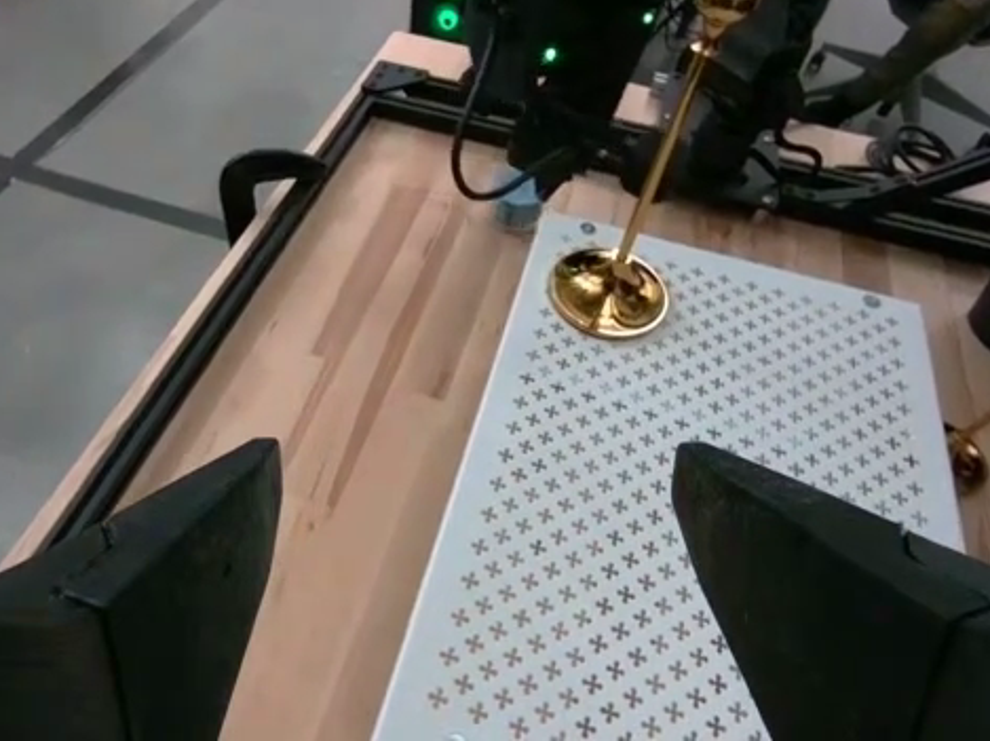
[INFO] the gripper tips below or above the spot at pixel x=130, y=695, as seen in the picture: above
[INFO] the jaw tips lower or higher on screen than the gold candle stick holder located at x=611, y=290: lower
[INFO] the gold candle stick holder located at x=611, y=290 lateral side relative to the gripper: right
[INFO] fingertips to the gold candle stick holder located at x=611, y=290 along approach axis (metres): 0.28
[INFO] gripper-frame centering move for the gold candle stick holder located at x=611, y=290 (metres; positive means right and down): [0.09, 0.03]
